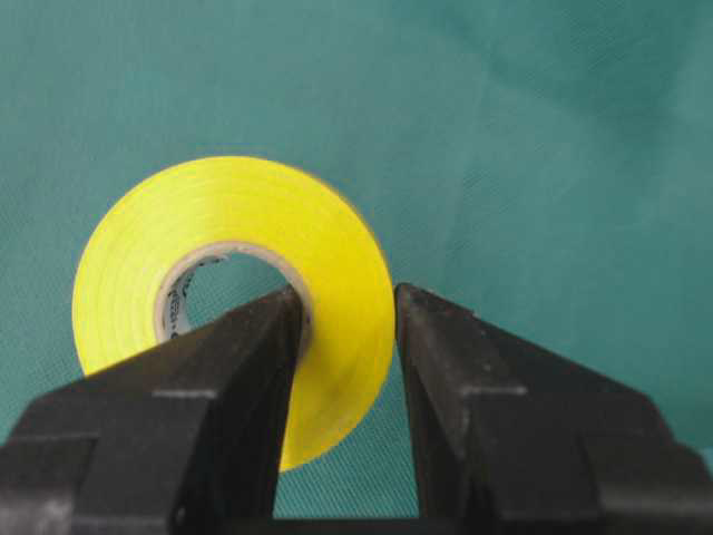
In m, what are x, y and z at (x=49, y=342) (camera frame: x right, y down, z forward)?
(-0.088, 0.019, 0.211)

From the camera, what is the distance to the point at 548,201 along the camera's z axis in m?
0.238

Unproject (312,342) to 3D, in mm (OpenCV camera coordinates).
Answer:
(-8, 13, 144)

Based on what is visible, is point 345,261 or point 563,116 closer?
point 345,261

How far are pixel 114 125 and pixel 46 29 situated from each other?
0.037 metres

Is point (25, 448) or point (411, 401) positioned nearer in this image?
point (25, 448)

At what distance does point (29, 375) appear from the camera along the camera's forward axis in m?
0.208

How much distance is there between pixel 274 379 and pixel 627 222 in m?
0.163

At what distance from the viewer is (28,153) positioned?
0.717ft

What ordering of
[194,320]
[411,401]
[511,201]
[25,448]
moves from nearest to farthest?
[25,448]
[411,401]
[194,320]
[511,201]

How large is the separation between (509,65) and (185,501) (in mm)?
205

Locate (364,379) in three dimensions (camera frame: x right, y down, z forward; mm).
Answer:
(3, 20, 146)

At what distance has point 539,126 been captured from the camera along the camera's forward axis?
0.242 m

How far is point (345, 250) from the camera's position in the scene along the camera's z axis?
0.142 m

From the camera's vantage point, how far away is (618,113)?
0.247m

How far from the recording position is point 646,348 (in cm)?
23.5

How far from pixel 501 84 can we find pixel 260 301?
145 millimetres

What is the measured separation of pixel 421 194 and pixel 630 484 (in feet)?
0.538

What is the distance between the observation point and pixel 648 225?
242 mm

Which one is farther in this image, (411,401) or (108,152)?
(108,152)

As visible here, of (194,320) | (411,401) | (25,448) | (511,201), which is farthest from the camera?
(511,201)

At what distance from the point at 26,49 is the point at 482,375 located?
0.194 meters

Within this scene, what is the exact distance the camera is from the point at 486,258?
233 mm
